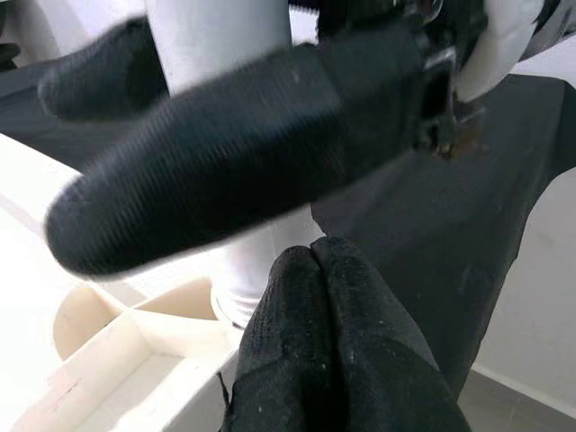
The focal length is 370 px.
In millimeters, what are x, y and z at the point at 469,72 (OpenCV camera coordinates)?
(43, -35, 89)

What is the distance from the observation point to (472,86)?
0.092m

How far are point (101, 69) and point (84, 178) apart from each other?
0.198 ft

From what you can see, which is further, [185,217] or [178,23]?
[178,23]

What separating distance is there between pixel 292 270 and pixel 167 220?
29 millimetres

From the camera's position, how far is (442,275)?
0.237 metres

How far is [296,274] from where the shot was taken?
7.4 cm

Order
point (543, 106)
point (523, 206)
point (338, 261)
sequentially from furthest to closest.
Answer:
point (543, 106) → point (523, 206) → point (338, 261)

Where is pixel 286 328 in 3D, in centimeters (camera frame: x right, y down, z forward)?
(-0.1, 1.9, 6.1)

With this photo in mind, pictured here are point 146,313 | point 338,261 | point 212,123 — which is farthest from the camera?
point 146,313

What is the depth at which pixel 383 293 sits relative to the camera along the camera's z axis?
0.068 metres

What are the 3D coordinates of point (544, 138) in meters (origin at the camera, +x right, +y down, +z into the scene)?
(0.241, -0.073, 0.348)

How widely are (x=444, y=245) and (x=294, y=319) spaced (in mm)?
221

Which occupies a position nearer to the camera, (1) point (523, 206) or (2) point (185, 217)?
(2) point (185, 217)

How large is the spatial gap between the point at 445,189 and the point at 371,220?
0.073 metres

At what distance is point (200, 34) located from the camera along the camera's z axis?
8.1 centimetres

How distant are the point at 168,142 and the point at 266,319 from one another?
0.034 meters

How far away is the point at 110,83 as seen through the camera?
0.336 feet

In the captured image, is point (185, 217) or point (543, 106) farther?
point (543, 106)

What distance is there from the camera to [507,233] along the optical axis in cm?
26.1

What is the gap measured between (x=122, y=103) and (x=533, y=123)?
39.5 centimetres

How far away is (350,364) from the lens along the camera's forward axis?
0.056 metres

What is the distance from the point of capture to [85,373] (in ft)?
0.600
